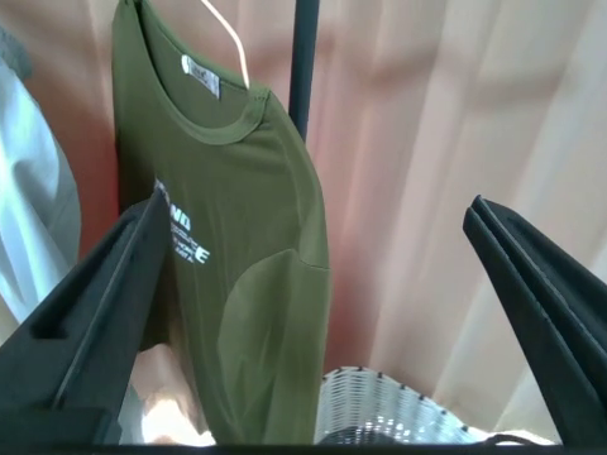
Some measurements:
Query: Determine whether the spot at pixel (248, 36) is located at a distance greater than 100 cm from the camera. Reply YES or NO.
Result: NO
Query: Check which of the spot at pixel (387, 37) and the spot at pixel (13, 255) is farther from the camera. Answer in a sentence.
Result: The spot at pixel (387, 37) is the farther one.
Query: i need the depth for the spot at pixel (39, 60)
Answer in a sentence.
Result: The depth is 49.4 cm.
